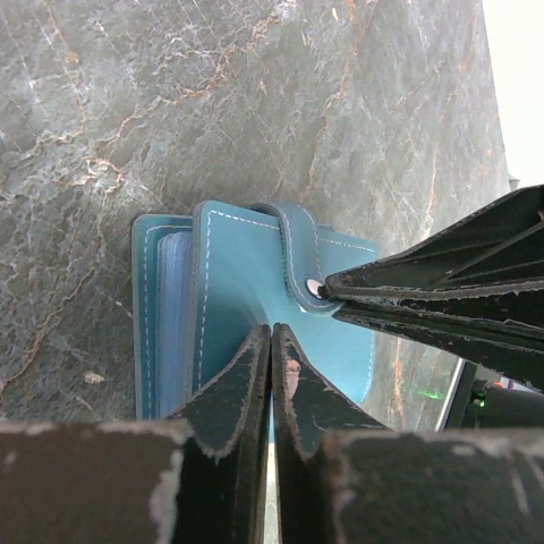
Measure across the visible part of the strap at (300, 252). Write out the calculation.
Physical size ≈ 4.0 cm
Endpoints: (278, 203), (328, 314)
Size in the image = √((328 - 278)² + (314 - 203)²) = 122 px
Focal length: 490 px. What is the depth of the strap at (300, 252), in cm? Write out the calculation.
Depth = focal length · physical size / size in the image = 490 · 4.0 / 122 = 16.1 cm
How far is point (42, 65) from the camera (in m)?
0.12
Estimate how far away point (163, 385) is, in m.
0.14
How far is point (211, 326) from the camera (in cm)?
13.4
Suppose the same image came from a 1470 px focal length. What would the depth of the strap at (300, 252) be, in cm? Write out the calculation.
Depth = focal length · physical size / size in the image = 1470 · 4.0 / 122 = 48.2 cm
